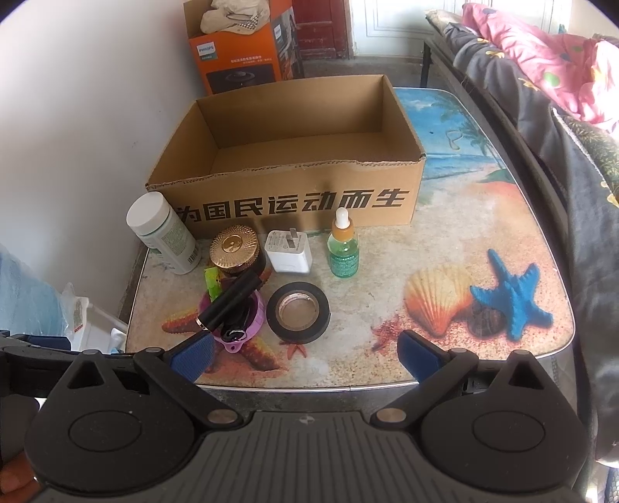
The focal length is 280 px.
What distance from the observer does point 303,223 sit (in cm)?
33.2

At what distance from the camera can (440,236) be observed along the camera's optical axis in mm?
319

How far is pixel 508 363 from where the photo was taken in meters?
0.07

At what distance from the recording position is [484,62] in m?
0.50

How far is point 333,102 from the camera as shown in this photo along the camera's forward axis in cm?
39.0

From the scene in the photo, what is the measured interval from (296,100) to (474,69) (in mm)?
533

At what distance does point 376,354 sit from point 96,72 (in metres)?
1.09

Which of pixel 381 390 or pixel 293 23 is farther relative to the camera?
pixel 293 23

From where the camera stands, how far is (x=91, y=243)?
720 mm

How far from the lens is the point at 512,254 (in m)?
0.29

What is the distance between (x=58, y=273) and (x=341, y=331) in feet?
2.60

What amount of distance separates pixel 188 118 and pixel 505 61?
0.76m

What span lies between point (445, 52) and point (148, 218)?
121.1 cm

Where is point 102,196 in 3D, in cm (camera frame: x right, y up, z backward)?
(-66.9, 21.7, -75.3)

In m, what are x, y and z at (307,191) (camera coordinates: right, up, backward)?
(0.001, 0.072, -0.284)

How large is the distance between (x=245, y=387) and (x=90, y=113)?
3.078 feet

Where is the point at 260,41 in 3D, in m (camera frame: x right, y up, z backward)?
(-0.200, 0.940, -0.952)

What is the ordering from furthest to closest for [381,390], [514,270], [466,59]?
[466,59] > [514,270] > [381,390]

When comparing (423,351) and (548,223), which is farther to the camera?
(548,223)

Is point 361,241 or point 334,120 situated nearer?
point 361,241

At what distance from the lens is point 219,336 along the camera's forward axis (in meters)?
0.27

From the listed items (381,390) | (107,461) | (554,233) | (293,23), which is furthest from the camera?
(293,23)

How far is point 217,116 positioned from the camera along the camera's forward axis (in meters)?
0.41
